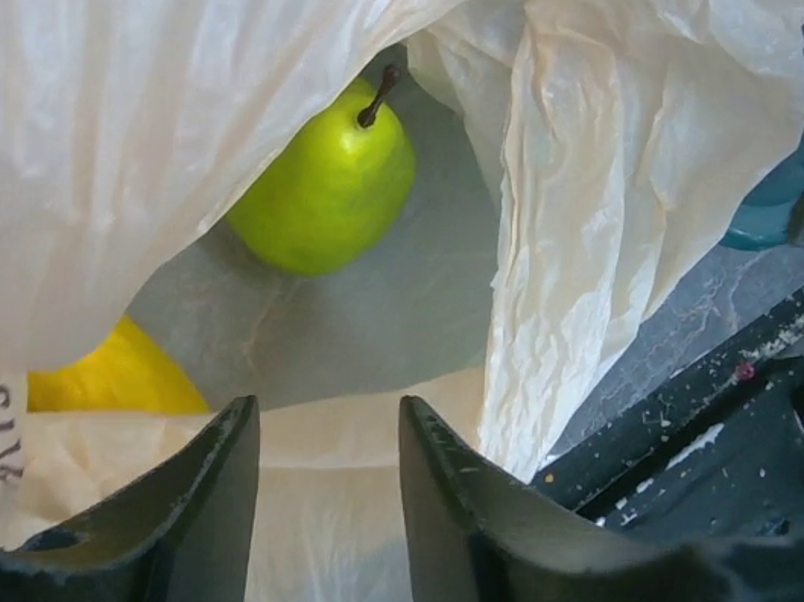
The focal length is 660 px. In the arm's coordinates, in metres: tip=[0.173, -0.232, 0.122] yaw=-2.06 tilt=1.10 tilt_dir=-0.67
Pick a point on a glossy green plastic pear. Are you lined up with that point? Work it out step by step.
Glossy green plastic pear: at (330, 193)
Spot straight below the gripper: (235, 431)
Gap right in the picture ≈ 0.014 m
Gap up in the picture ≈ 0.070 m
Picture right, in the arm's axes = (cos(yaw), sin(yaw)) = (cos(-2.06), sin(-2.06)) = (-0.470, -0.883)
Picture up, in the arm's axes = (-sin(yaw), cos(yaw)) = (0.883, -0.470)
Move = gap right × picture right + gap up × picture up = 0.014 × (-0.470, -0.883) + 0.070 × (0.883, -0.470) = (0.055, -0.045) m
Goal = tip + move = (0.173, -0.232) + (0.055, -0.045) = (0.228, -0.277) m
Distance to move = √(0.055² + (-0.045)²) = 0.071 m
Lined up (within 0.02 m)? 0.071 ≥ 0.02, so no
